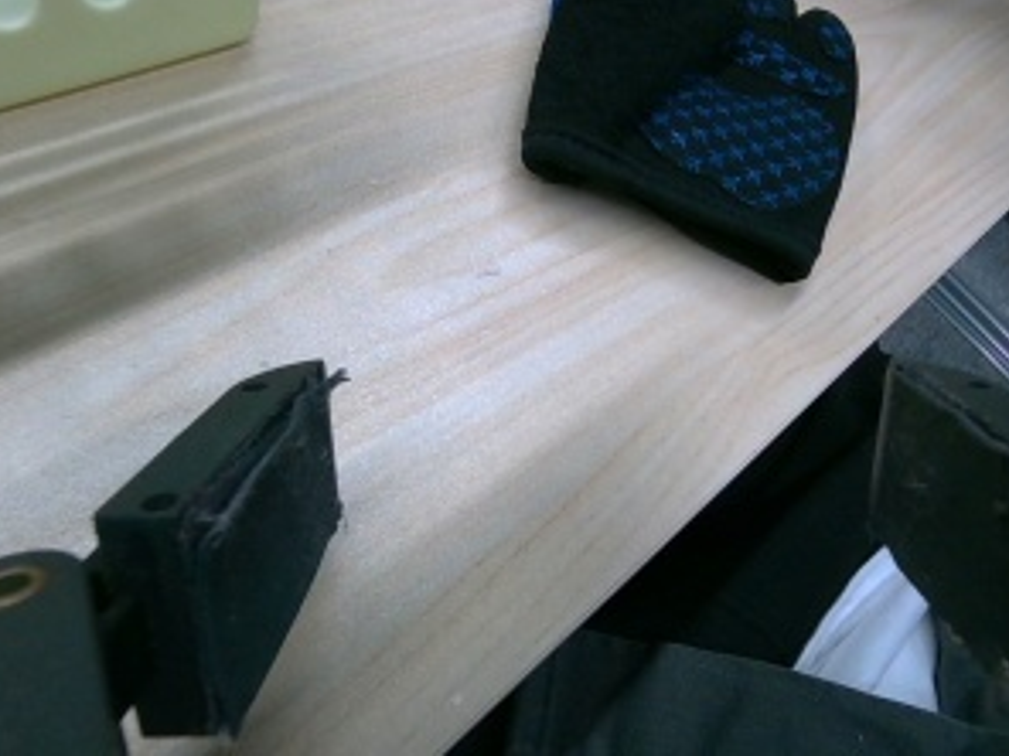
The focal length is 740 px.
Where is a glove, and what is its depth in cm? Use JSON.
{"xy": [690, 100], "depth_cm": 17.3}
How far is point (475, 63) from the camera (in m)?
0.169
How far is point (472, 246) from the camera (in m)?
0.143
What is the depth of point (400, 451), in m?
0.119
